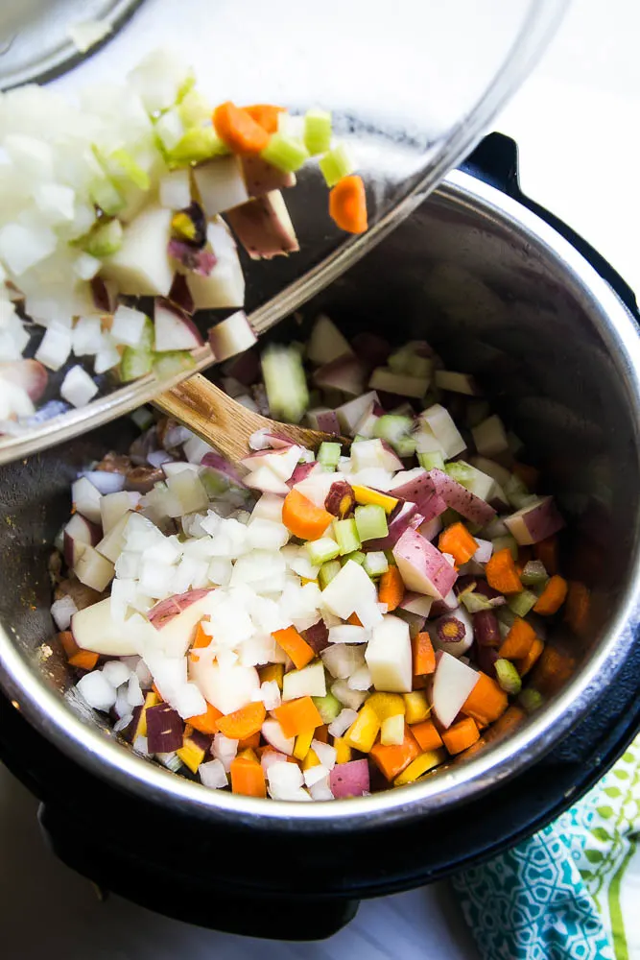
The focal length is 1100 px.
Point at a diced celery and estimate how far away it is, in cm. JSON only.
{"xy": [285, 382], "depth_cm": 46.0}
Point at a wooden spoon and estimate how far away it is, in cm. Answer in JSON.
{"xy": [228, 420], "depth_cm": 42.8}
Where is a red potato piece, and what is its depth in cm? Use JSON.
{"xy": [264, 227], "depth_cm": 32.6}
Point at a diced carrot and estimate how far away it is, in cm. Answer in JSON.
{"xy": [394, 756], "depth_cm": 39.6}
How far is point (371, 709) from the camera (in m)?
0.404
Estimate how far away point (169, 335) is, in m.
0.332
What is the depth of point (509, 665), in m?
0.412
